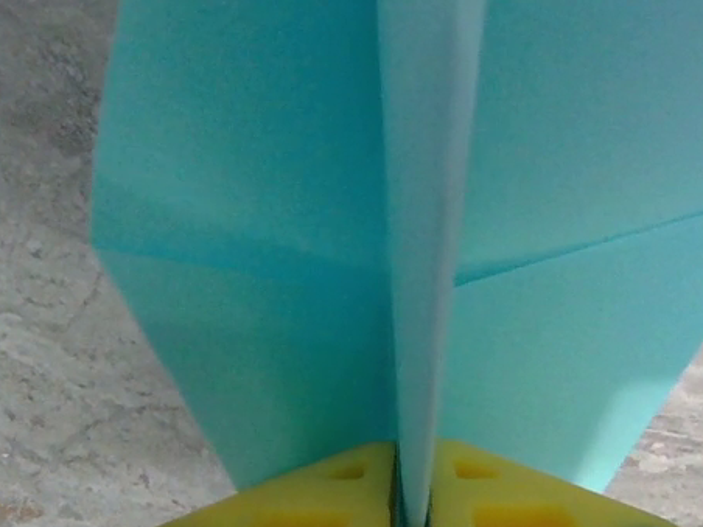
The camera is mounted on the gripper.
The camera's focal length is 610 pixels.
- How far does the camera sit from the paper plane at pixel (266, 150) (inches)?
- Approximately 3.4 inches.
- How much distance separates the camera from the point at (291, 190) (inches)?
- Looks like 3.5 inches.
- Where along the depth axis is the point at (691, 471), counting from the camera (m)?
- Approximately 0.113 metres.
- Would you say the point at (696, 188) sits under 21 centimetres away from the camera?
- yes
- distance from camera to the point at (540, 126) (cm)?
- Its depth is about 8.3 centimetres.
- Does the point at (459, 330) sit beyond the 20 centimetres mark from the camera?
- no
